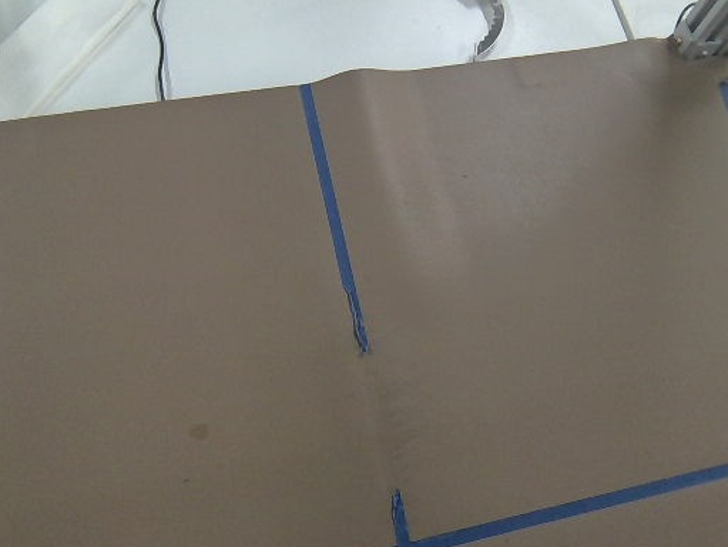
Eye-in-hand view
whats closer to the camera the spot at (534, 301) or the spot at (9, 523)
The spot at (9, 523).
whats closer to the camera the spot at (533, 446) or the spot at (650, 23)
The spot at (533, 446).
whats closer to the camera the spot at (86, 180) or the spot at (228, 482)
The spot at (228, 482).
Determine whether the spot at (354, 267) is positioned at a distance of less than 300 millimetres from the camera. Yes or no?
No.
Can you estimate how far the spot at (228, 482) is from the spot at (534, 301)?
278 millimetres.
